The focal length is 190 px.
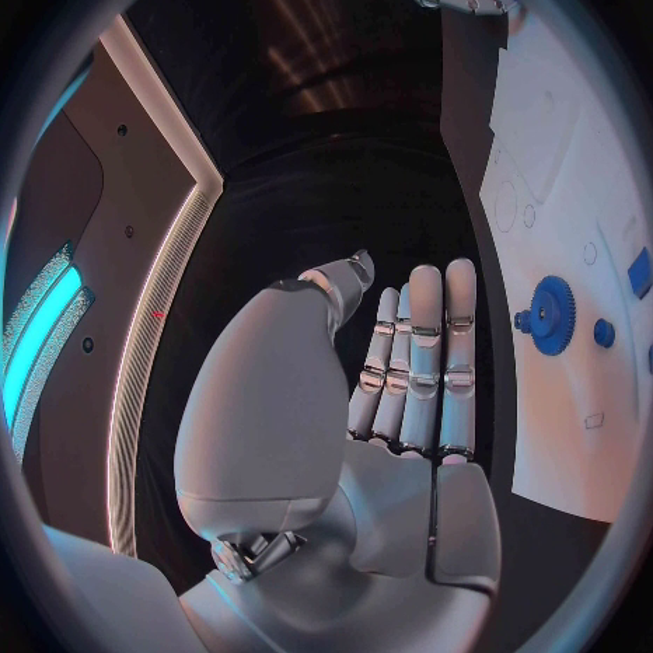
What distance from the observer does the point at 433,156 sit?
77.9 centimetres

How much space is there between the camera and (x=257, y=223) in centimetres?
104.0

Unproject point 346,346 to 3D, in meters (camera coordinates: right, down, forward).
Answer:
(0.069, 0.056, 0.648)

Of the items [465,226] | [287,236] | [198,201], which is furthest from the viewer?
[198,201]

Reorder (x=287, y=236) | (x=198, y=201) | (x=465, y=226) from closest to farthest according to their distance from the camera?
1. (x=465, y=226)
2. (x=287, y=236)
3. (x=198, y=201)

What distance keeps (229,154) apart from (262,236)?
1.05m

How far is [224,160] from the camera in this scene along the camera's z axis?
53.80 inches

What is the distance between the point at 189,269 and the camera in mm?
1169

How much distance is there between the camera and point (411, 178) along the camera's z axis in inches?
30.74

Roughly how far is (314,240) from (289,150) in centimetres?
86.3

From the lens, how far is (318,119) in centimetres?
100.2

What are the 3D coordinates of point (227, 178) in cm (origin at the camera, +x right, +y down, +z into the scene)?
(-93.0, -111.0, 144.4)

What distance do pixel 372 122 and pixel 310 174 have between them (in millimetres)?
492

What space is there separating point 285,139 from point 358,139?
560mm

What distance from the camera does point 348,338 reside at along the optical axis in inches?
25.78

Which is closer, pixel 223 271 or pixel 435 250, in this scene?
pixel 435 250

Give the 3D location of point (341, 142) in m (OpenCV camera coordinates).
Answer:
(0.093, -0.983, 1.040)

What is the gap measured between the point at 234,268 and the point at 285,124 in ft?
3.10

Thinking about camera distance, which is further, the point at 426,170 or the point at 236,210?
the point at 236,210

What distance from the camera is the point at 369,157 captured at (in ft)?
2.99

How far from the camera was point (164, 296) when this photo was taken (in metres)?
1.04

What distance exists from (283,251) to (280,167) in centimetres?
69.3

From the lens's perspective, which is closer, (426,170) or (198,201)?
(426,170)
